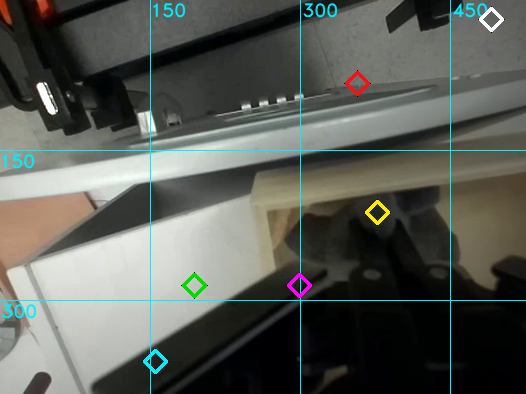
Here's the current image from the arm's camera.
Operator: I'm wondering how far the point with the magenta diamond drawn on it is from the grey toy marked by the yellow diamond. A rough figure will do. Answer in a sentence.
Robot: The grey toy marked by the yellow diamond and the point with the magenta diamond drawn on it are 54 mm apart.
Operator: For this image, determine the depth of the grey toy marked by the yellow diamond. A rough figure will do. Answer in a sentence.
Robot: In this image, the depth of the grey toy marked by the yellow diamond is roughly 161 mm.
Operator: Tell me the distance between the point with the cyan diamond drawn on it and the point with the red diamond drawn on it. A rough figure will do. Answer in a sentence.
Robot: Straight-line distance, the point with the cyan diamond drawn on it to the point with the red diamond drawn on it: 959 mm.
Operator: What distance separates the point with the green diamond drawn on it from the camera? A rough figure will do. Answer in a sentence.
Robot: From the viewpoint of this photo, the point with the green diamond drawn on it is 228 mm away.
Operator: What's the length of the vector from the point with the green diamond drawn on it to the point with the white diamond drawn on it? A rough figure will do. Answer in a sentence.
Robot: Measured in 3D, the distance from the point with the green diamond drawn on it to the point with the white diamond drawn on it is 941 mm.
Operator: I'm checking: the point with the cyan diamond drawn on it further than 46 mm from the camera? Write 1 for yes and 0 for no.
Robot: 1
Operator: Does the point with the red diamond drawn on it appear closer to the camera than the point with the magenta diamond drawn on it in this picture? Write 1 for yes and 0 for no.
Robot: 0
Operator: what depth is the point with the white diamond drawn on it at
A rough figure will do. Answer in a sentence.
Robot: The distance between the lens and the point with the white diamond drawn on it is 948 mm.
